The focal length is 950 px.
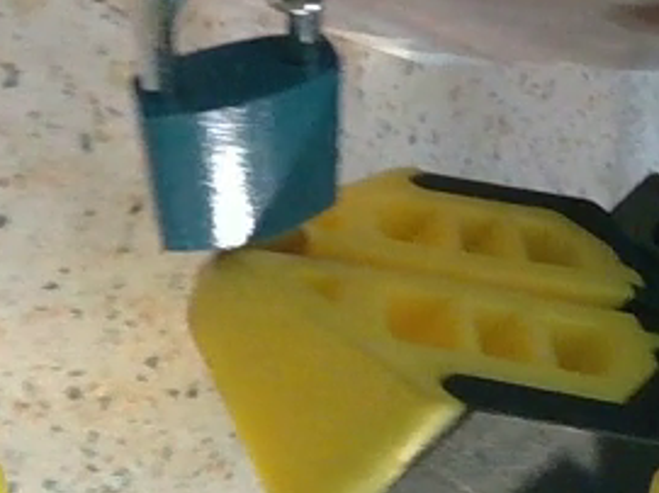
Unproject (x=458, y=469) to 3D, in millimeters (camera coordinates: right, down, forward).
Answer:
(17, 29, 125)

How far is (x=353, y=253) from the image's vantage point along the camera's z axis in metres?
0.139

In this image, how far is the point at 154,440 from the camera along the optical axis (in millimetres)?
171

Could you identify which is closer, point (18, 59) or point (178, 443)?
point (18, 59)

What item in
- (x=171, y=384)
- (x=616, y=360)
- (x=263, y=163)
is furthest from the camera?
(x=171, y=384)

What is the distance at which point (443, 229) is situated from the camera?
0.149m

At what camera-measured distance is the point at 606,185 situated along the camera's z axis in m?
0.318

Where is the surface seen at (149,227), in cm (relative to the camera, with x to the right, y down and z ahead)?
(-3.1, -0.4, 16.2)

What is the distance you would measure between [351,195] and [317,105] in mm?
38

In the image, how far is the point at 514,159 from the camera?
0.866 ft

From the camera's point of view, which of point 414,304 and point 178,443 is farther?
point 178,443

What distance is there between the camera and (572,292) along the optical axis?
14.6cm

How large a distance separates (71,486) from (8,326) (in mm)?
31

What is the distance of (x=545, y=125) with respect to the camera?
0.276 metres

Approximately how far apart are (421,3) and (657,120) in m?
0.228

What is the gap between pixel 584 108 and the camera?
0.296 metres

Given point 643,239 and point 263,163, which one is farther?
point 643,239

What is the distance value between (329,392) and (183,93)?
0.146ft

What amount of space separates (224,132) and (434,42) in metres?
0.091

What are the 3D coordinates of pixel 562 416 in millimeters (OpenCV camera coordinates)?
(30, 21, 123)

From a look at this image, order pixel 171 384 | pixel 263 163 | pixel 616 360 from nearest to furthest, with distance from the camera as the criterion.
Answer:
pixel 263 163
pixel 616 360
pixel 171 384

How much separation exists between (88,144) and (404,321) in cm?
5.7

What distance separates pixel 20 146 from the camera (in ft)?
0.457
